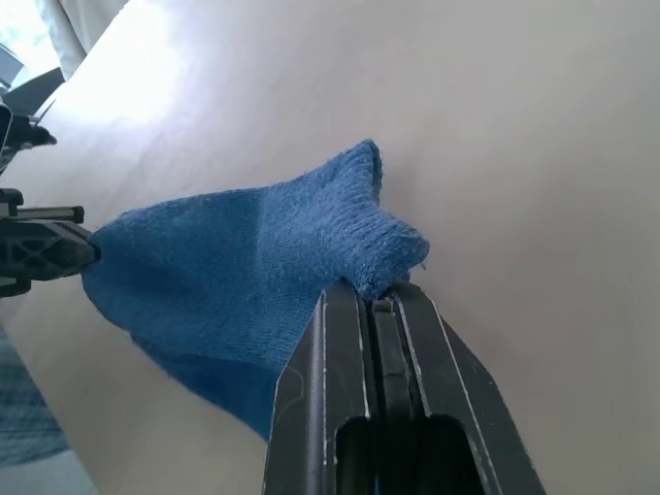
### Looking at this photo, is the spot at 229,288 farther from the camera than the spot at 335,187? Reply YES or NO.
YES

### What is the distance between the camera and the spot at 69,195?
40.1 centimetres

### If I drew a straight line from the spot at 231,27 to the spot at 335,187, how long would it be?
34.1 centimetres

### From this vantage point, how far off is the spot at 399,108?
23.2 centimetres

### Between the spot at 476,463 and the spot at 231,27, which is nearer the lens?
the spot at 476,463

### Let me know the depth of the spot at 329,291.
8.1 centimetres

